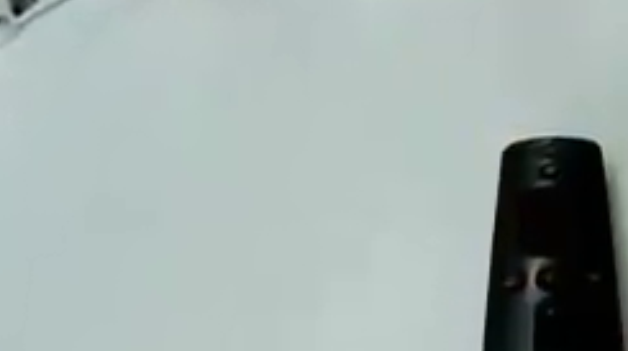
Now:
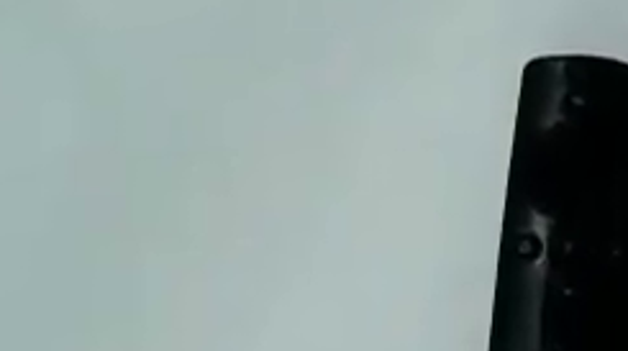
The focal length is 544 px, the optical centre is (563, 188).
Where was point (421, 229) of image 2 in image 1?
[179, 223]
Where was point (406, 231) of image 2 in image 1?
[172, 223]
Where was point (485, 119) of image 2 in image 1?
[247, 164]
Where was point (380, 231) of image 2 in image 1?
[161, 221]
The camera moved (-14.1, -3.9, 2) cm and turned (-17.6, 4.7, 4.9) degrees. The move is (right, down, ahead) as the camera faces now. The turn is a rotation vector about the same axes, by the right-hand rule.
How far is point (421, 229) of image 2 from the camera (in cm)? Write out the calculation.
In image 1: (179, 223)
Lens distortion: too large to triangulate
Depth by eye: about 15.6 cm
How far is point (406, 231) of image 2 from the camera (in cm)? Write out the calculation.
In image 1: (172, 223)
Lens distortion: too large to triangulate
Depth by eye: about 15.6 cm
